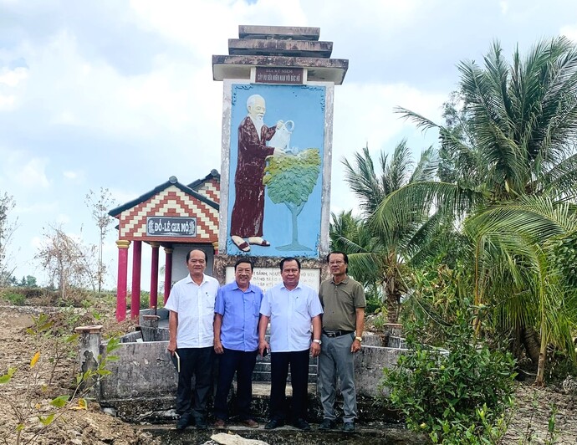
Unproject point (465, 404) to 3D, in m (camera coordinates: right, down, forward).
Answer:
(1.34, 1.38, 4.38)

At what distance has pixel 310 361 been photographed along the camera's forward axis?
648cm

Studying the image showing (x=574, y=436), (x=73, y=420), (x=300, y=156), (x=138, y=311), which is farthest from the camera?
(x=138, y=311)

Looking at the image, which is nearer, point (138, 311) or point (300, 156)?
point (300, 156)

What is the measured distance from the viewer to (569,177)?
1077 cm

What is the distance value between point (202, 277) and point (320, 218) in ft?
10.4

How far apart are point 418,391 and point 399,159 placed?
445 inches

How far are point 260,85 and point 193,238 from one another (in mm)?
6378

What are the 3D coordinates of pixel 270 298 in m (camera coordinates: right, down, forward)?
(-0.16, 0.66, 5.05)

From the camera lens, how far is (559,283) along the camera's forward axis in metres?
6.10

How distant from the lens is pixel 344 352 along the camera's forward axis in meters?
4.93

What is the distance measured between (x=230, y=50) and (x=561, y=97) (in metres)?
6.98

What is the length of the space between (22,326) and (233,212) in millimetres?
5452

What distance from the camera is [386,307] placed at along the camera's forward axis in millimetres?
14992

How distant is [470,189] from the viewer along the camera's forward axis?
33.1ft

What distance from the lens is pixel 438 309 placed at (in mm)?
10641

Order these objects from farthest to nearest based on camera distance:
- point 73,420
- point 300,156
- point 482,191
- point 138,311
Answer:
point 138,311 > point 482,191 > point 300,156 > point 73,420

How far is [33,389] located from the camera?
4.97 metres

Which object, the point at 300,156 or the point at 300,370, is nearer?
the point at 300,370

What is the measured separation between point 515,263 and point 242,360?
13.9ft

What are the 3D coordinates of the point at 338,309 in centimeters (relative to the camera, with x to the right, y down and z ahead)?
(43, 75, 499)

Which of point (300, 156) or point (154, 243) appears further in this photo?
point (154, 243)

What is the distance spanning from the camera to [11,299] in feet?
54.5
